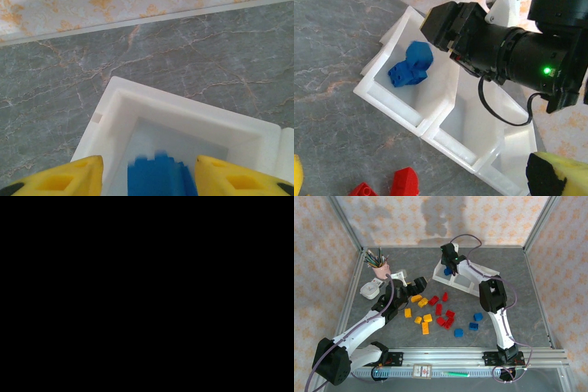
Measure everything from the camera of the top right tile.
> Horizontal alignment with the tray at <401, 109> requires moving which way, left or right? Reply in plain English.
Measured against the claw, the tray at <401, 109> lies left.
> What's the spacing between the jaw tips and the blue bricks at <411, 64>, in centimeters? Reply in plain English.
The blue bricks at <411, 64> lies roughly 29.1 centimeters from the fingertips.
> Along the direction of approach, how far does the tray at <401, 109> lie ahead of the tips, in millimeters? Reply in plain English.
The approach-axis offset between the TCP and the tray at <401, 109> is 206 millimeters.
